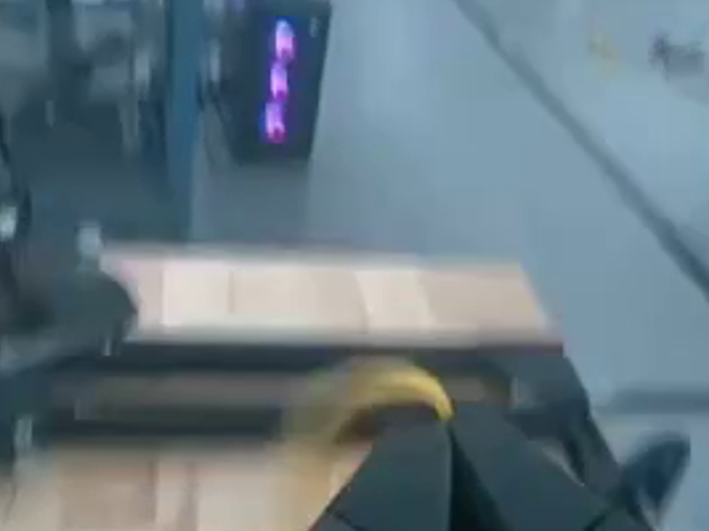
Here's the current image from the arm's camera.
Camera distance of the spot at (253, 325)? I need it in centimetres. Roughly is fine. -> 57 cm
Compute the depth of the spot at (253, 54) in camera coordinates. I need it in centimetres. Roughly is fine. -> 233 cm
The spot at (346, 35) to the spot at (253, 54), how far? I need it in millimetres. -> 1154 mm
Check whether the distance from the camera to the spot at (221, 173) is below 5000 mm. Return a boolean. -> True
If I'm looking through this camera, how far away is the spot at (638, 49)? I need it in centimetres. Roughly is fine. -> 384 cm
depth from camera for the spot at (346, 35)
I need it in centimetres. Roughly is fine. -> 341 cm
